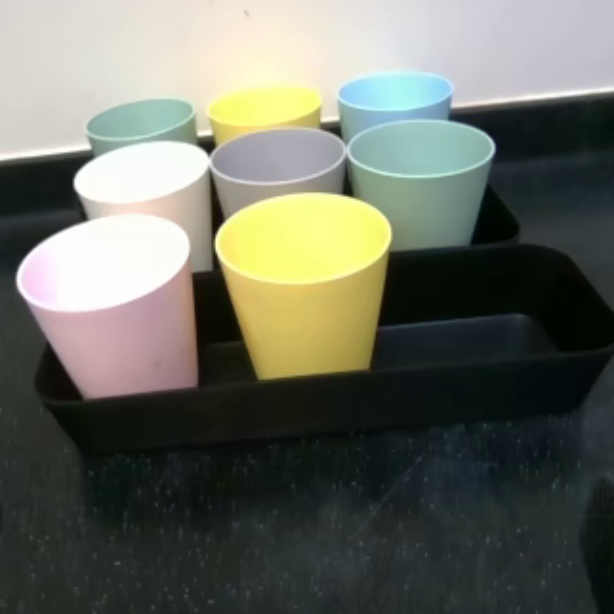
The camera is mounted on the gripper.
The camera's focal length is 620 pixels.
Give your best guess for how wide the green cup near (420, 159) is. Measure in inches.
2.7
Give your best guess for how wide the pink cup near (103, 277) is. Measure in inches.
2.5
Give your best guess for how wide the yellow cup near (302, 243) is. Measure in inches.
2.5
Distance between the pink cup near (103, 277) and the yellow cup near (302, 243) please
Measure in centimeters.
9.5
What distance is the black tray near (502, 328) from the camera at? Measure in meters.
0.333
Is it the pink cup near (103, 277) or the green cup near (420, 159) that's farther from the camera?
green cup
